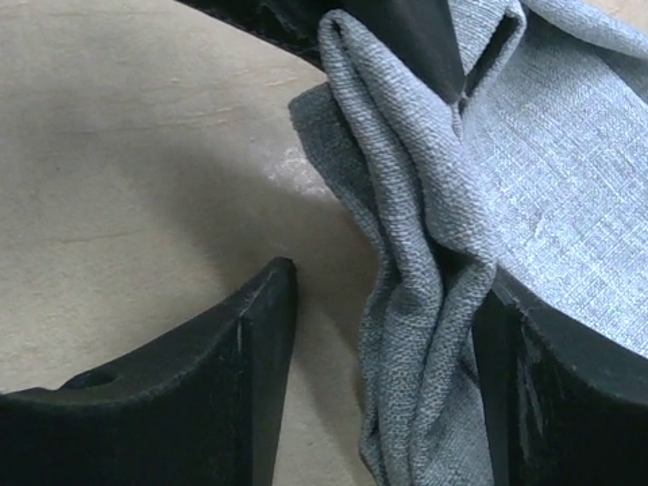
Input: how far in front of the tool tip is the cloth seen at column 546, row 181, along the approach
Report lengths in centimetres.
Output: The along-axis distance from the fingertips to the cloth seen at column 546, row 181 works out to 3.4 cm.
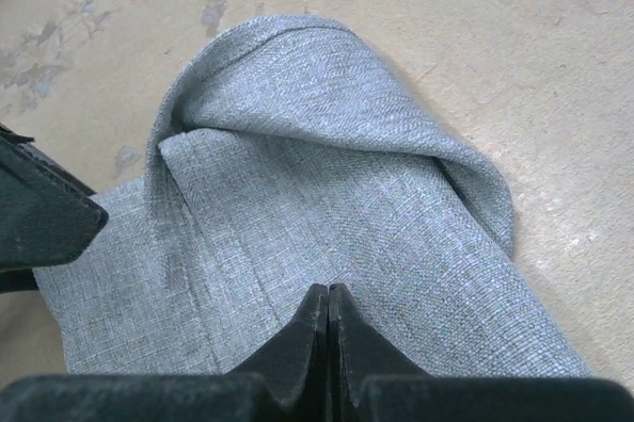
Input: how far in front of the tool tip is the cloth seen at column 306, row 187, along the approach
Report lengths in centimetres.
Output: The along-axis distance from the fingertips to the cloth seen at column 306, row 187 works out to 3.4 cm.
